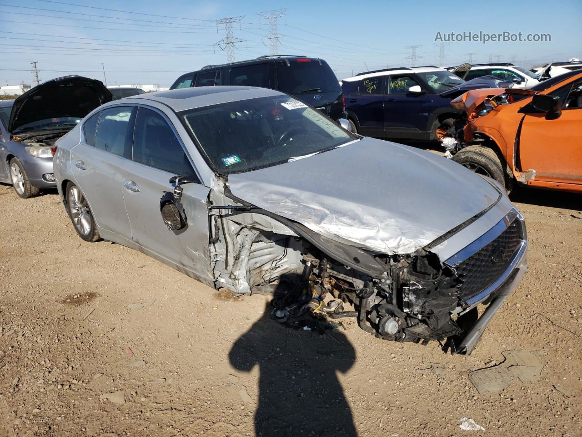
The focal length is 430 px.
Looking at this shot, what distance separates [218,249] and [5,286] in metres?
2.64

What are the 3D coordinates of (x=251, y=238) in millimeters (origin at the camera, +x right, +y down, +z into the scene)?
(-296, 152, 3252)

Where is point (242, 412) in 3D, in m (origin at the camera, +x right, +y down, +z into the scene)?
(-0.29, 1.17, 2.60)

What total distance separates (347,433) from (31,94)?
7.14 metres

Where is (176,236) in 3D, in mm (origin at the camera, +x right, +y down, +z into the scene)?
(-949, 152, 3570)

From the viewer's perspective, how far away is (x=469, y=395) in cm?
262

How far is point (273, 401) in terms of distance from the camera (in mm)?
2670

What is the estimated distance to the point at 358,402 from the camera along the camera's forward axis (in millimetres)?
2631

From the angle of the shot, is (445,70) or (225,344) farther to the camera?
(445,70)

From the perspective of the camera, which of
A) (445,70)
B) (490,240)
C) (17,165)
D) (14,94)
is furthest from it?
(14,94)

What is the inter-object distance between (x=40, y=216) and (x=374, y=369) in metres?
5.85

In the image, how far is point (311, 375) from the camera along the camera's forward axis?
9.41 feet

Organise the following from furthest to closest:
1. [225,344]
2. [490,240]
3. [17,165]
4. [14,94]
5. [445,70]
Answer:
[14,94], [445,70], [17,165], [225,344], [490,240]

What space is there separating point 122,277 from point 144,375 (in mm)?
1698

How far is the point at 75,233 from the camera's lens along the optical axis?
5758mm

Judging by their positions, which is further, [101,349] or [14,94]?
[14,94]

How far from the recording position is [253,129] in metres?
3.74

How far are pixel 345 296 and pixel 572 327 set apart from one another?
1643mm

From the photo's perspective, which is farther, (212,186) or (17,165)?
(17,165)

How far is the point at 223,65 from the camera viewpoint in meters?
8.85

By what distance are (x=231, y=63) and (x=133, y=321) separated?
6347 millimetres

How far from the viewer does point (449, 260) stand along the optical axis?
251 cm

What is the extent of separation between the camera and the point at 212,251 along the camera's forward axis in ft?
10.9
